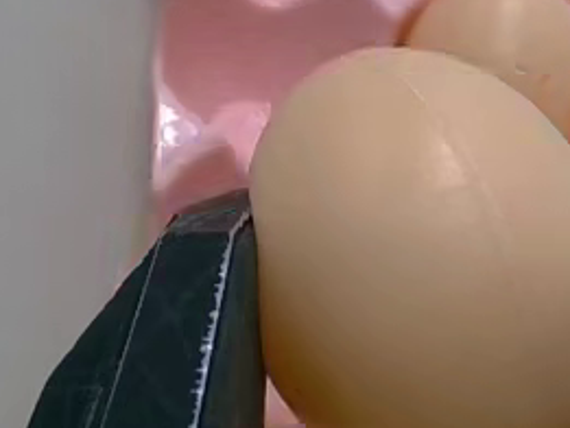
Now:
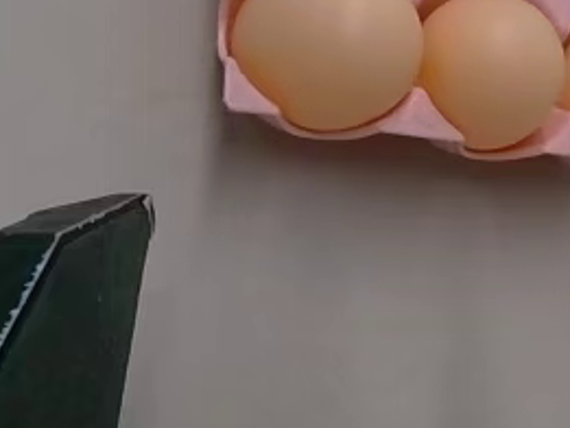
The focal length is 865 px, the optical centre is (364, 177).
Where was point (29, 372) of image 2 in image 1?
on the gripper
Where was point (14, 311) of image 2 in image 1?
on the gripper
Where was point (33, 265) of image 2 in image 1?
on the gripper
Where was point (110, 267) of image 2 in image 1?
on the gripper
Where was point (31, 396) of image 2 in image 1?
on the gripper
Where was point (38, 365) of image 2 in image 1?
on the gripper
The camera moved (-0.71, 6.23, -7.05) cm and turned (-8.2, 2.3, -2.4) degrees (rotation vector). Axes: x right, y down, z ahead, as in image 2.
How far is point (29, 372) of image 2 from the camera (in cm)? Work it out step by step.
In image 1: it moves with the camera, so can't triangulate
Depth by eye ~ 6.5 cm
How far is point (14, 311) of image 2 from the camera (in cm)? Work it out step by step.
In image 1: it moves with the camera, so can't triangulate
Depth by eye ~ 6.5 cm
